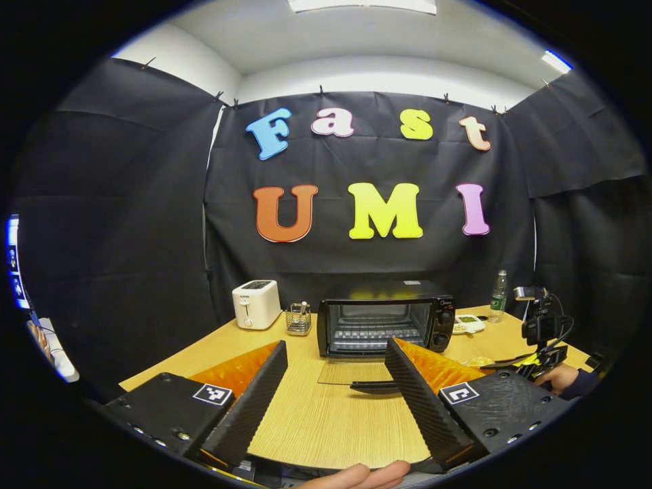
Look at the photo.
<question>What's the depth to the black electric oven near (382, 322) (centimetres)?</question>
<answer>about 59.4 centimetres</answer>
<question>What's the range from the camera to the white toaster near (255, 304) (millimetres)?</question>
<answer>about 628 millimetres</answer>
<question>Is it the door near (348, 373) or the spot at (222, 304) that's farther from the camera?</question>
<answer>the spot at (222, 304)</answer>
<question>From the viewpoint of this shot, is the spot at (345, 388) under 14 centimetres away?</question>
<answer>no</answer>
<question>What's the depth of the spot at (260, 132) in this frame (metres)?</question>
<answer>about 0.957 metres</answer>
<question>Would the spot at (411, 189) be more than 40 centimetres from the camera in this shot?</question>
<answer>yes</answer>
